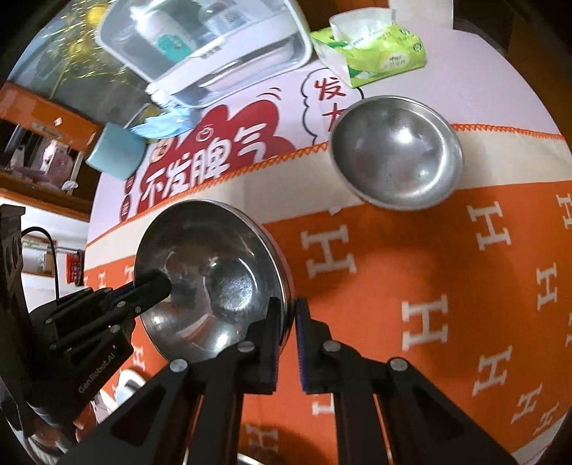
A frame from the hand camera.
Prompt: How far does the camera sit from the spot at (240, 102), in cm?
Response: The distance from the camera to the spot at (240, 102) is 29.3 cm.

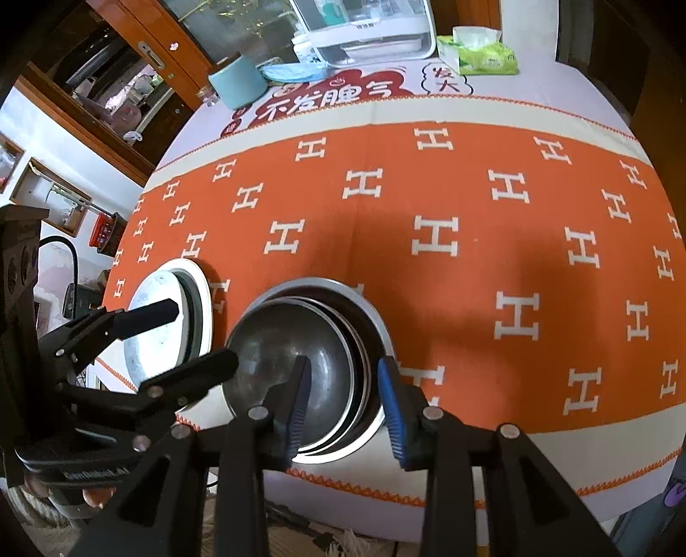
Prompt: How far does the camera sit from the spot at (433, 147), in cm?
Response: The distance from the camera to the spot at (433, 147) is 28.0 cm.

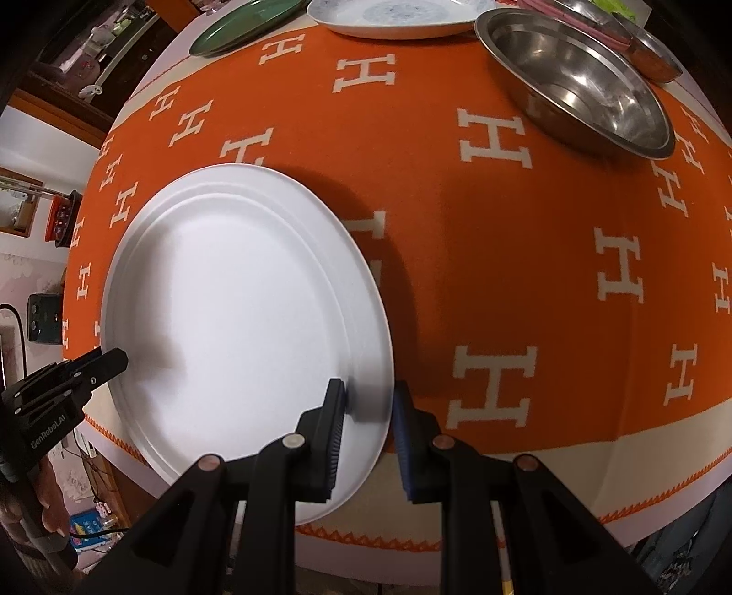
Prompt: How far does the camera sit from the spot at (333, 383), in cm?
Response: The distance from the camera to the spot at (333, 383) is 11.8 cm.

